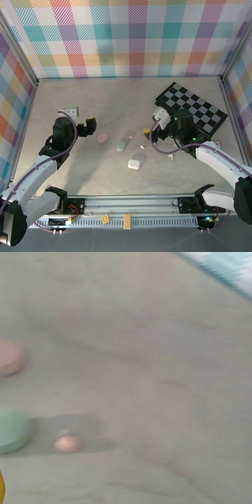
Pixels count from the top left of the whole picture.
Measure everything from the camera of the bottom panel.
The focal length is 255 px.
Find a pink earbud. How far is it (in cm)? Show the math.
Location: (68, 442)
Endpoints: (59, 437), (80, 448)
Size in the image = √((80 − 59)² + (448 − 437)²) = 24 px
Actual size ≈ 2.6 cm
Depth = focal length × actual size / size in the image = 255 × 2.6 / 24 = 27.6 cm
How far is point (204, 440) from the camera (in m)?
0.296
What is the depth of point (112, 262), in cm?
49.5
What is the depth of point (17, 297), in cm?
40.3
